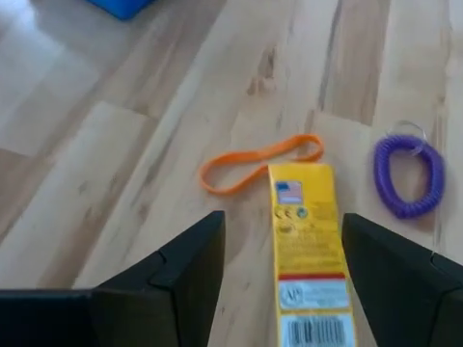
Right now, the yellow packet near [315, 323] is 6.0 centimeters from the gripper tips.
For the fingertips to be even with the purple coil near [405, 210], the arm must advance 6.3 centimeters.
Relative to the jaws, the side-to-side position of the purple coil near [405, 210] is 7.5 centimeters to the right.
